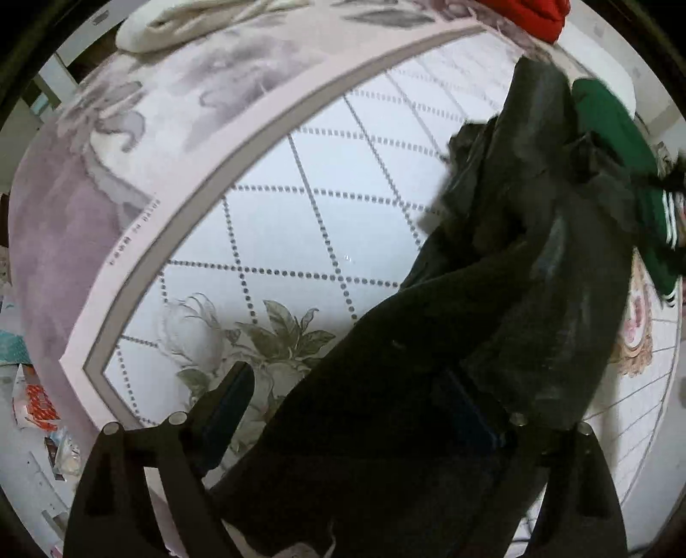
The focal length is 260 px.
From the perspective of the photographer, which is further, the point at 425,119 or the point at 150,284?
the point at 425,119

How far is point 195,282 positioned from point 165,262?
0.110 ft

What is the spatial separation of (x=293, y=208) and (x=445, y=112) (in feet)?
0.606

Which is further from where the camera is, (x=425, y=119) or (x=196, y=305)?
(x=425, y=119)

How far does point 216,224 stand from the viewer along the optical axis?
169mm

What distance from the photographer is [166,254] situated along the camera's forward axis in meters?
0.162

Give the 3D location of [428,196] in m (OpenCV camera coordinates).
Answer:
(0.064, -0.072, 0.188)

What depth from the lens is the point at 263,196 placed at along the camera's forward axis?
17.5cm

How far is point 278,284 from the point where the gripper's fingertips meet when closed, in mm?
69

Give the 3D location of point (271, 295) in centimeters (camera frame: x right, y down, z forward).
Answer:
(-4.8, 0.3, 16.6)

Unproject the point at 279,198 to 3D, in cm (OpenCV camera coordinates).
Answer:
(-4.7, -6.6, 17.5)

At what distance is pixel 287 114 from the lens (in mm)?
187

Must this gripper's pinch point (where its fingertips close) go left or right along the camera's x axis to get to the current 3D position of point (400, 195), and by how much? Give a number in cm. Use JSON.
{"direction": "right", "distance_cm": 4.2}

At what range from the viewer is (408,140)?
193mm

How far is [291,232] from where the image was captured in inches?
6.81

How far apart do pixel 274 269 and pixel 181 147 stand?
0.491 feet

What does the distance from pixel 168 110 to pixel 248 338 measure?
0.813 ft

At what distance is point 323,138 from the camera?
7.29 inches

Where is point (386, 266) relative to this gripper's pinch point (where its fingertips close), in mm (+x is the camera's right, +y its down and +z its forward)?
(28, -51, 47)

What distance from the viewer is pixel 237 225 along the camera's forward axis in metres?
0.170

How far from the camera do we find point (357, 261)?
0.573 feet

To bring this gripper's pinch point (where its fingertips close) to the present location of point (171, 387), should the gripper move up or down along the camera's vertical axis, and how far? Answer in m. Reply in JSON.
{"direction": "down", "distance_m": 0.035}

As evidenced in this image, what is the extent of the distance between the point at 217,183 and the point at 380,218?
5.02 inches

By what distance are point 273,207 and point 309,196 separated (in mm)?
27
